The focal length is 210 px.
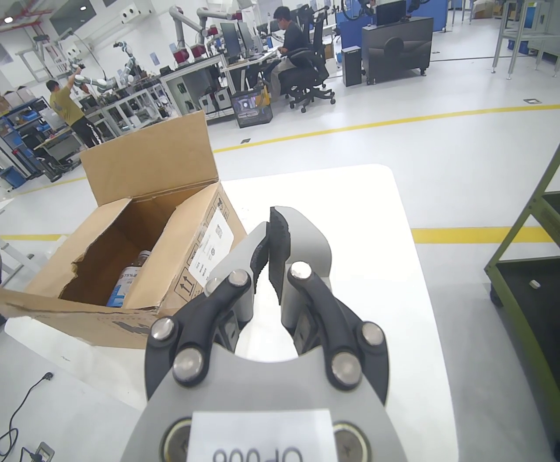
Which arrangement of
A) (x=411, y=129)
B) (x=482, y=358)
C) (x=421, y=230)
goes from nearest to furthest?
(x=482, y=358), (x=421, y=230), (x=411, y=129)

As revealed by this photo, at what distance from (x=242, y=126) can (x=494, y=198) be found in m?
2.750

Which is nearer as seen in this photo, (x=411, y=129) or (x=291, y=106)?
(x=411, y=129)

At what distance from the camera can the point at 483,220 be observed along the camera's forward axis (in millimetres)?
981

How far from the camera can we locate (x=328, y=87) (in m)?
3.214

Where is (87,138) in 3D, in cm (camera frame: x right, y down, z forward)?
(-348.3, -159.8, 375.4)

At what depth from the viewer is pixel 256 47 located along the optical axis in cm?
325.9

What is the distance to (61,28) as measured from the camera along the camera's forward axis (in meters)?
4.043

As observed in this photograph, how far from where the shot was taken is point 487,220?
975mm

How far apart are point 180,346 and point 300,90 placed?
3361 millimetres

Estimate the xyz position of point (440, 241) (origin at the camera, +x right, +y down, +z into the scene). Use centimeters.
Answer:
(81.7, 9.0, 97.6)

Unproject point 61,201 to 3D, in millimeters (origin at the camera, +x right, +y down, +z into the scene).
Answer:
(-3087, -321, 2913)

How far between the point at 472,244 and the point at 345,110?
2.065 meters

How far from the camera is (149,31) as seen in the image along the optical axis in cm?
424.9

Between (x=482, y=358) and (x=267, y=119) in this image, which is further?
(x=267, y=119)

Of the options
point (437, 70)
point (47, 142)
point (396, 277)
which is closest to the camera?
point (396, 277)

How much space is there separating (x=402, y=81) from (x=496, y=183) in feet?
7.497

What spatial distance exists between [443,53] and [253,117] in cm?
327.2

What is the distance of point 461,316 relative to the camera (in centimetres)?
73.9

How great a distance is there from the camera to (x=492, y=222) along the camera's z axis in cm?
96.0

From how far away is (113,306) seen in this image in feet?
1.155

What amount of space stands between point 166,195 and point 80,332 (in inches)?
10.60

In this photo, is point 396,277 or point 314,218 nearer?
point 396,277
